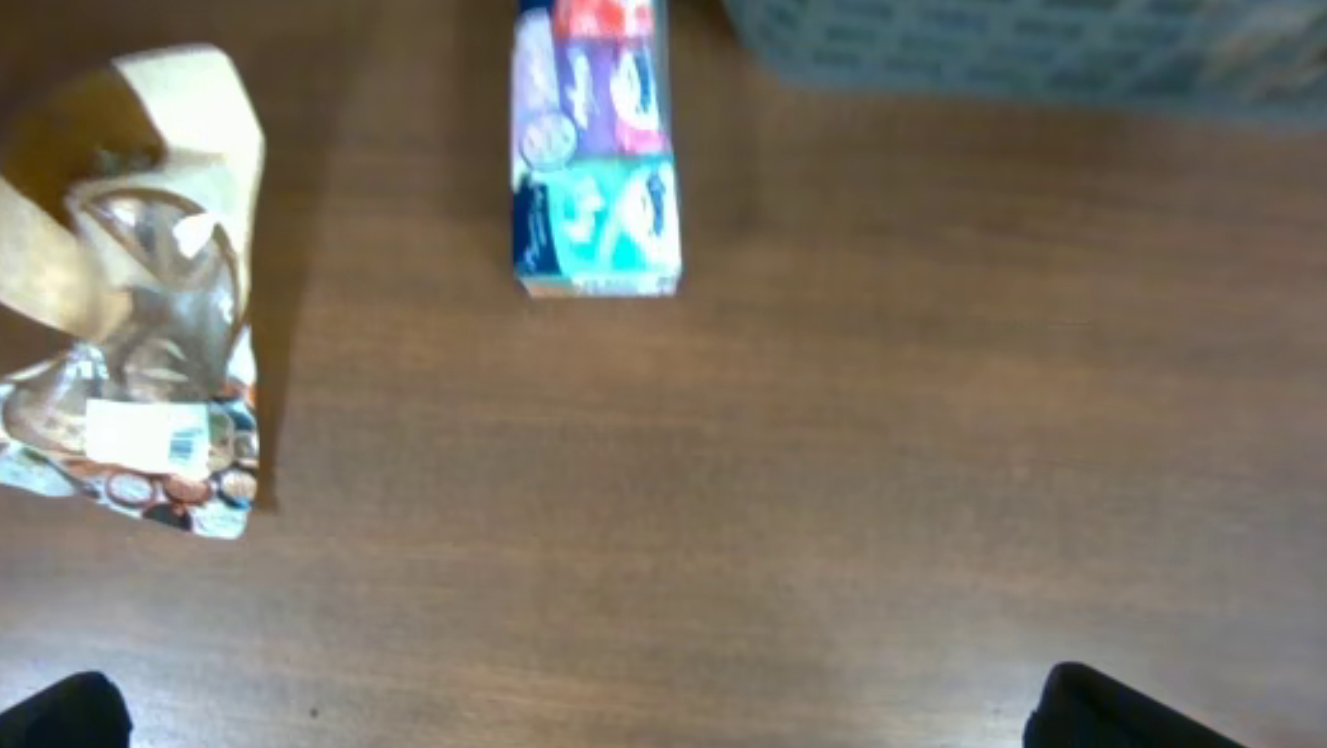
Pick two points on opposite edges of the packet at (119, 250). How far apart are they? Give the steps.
Physical size ≈ 20.1 cm
Edge pixels: (60, 495), (169, 48)
Size in the image = sqrt((169 - 60)^2 + (495 - 48)^2) = 460 px
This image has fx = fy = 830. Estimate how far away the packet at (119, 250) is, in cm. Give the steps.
Distance from the camera = focal length * physical size / size in the image = 830 * 20.1 / 460 = 36.3 cm
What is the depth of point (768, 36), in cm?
37.0
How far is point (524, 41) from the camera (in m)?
0.358
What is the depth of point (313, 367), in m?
0.409
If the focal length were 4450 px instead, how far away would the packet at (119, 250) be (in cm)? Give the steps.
Distance from the camera = focal length * physical size / size in the image = 4450 * 20.1 / 460 = 194.4 cm
